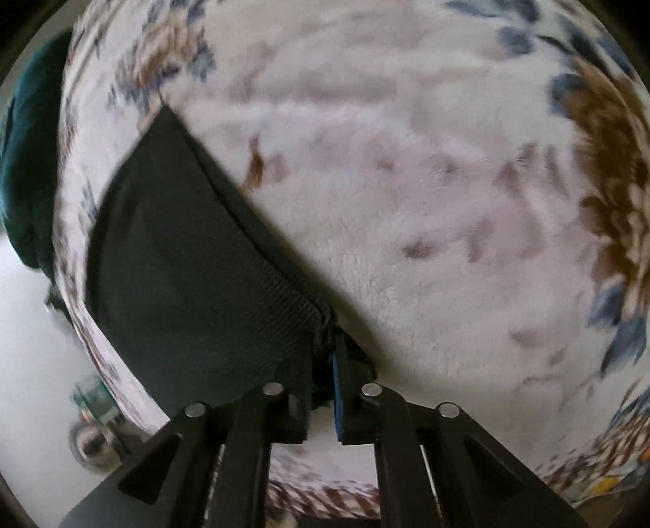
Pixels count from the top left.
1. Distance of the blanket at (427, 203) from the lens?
3.7 in.
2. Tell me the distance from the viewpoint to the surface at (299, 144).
4.4 in.
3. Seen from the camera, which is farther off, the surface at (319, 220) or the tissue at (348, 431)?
Tissue not visible.
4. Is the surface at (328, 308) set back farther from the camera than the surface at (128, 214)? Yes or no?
No.
